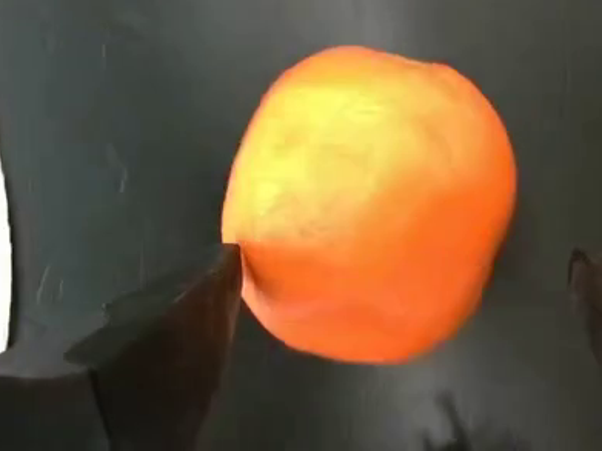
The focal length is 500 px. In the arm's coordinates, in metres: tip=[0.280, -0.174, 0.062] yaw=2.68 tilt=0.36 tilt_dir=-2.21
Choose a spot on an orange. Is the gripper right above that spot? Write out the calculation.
Orange: at (367, 222)
Going straight down, the gripper lands at: (409, 265)
Error right in the picture ≈ -0.011 m
Error up in the picture ≈ 0.010 m
Picture right, in the arm's axes = (cos(yaw), sin(yaw)) = (cos(2.68), sin(2.68)) = (-0.895, 0.445)
Picture up, in the arm's axes = (-sin(yaw), cos(yaw)) = (-0.445, -0.895)
Move = error right * picture right + error up * picture up = -0.011 * (-0.895, 0.445) + 0.010 * (-0.445, -0.895) = (0.005, -0.014) m
Target = tip + move = (0.280, -0.174) + (0.005, -0.014) = (0.285, -0.188) m
Length of the move = sqrt(0.005^2 + (-0.014)^2) = 0.015 m
Lined up (within 0.02 m)? 0.015 < 0.02, so yes
